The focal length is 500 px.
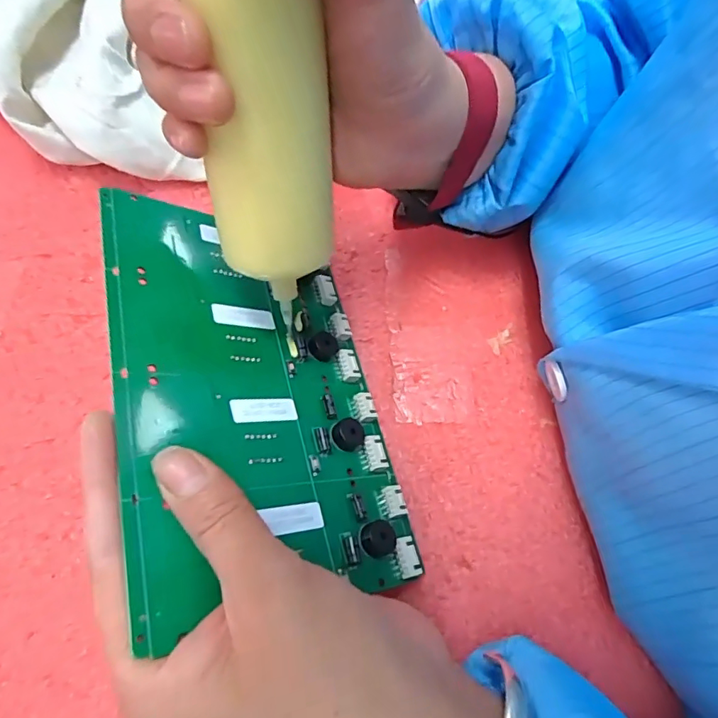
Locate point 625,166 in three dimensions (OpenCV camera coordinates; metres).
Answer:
(0.111, -0.081, 0.209)

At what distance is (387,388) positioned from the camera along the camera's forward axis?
25.2 centimetres

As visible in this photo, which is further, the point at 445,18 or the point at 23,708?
the point at 445,18

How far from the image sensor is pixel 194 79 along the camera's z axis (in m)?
0.147

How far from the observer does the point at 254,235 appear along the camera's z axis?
18.7cm

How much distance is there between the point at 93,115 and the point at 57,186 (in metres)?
0.057

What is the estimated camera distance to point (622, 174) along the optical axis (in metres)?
0.211

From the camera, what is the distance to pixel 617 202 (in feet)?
0.692

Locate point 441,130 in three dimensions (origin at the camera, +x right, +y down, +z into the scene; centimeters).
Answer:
(3.3, -9.0, 19.8)

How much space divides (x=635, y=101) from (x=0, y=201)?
34.2cm

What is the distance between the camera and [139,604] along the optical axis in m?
0.145

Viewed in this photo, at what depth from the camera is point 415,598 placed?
0.213 meters

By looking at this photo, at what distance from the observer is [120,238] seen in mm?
207

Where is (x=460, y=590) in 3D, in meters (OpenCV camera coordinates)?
(0.043, 0.099, 0.214)

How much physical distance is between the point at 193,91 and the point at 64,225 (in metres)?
0.190

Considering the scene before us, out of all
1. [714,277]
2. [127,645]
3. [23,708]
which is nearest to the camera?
[127,645]

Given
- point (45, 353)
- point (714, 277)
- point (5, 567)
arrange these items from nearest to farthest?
point (714, 277), point (5, 567), point (45, 353)

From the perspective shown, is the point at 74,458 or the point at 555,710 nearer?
the point at 555,710

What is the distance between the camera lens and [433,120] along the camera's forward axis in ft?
0.624

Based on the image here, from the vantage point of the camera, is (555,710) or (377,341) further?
(377,341)

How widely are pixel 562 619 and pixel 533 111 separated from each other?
21.4 cm

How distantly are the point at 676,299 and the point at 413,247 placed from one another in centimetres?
14.5

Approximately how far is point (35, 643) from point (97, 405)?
4.04 inches
